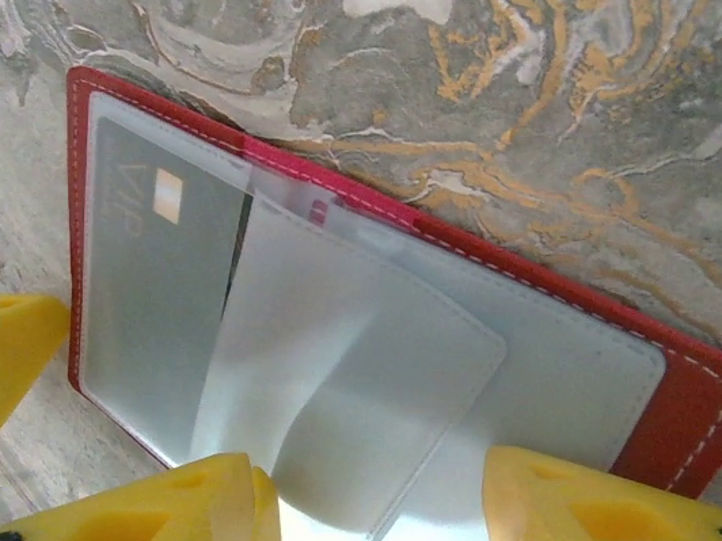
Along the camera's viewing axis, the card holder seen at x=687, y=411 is 78 millimeters out.
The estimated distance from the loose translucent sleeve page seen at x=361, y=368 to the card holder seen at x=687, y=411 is 58 millimeters.
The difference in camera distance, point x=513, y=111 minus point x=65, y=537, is 20 millimeters.
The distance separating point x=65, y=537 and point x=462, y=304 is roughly 67 millimeters.
